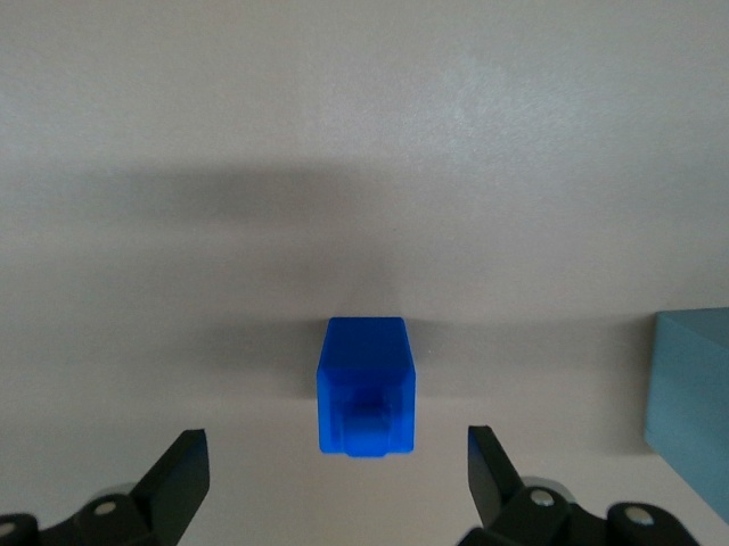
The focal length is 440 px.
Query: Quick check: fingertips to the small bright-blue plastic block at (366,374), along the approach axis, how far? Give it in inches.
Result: 1.8 inches.
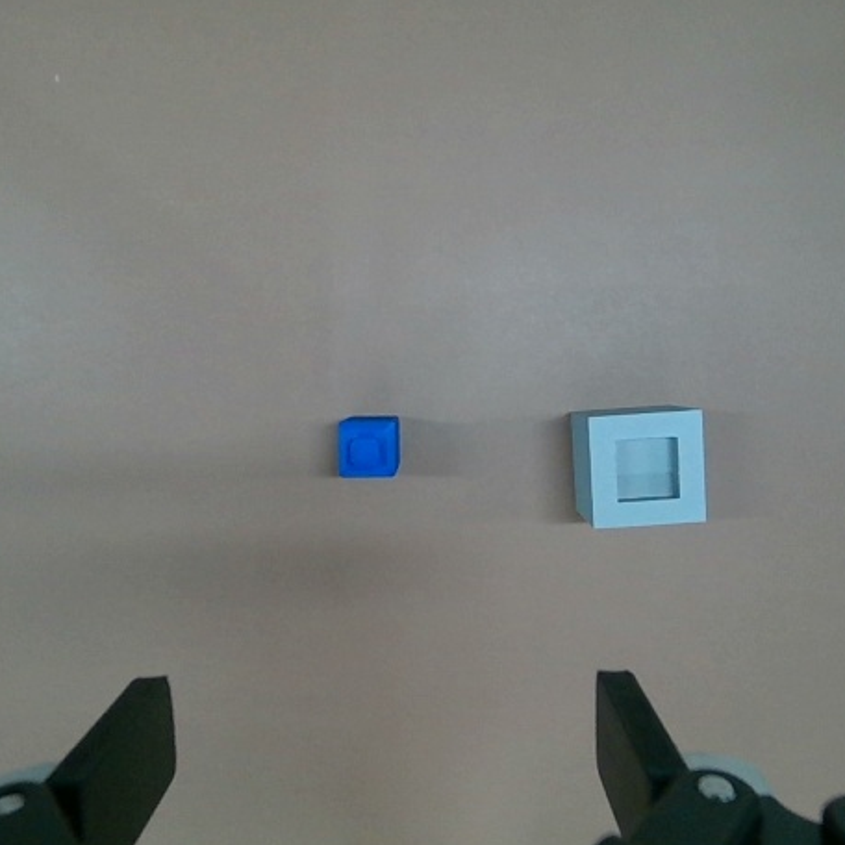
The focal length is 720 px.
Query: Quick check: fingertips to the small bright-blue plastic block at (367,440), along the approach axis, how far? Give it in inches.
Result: 16.6 inches.
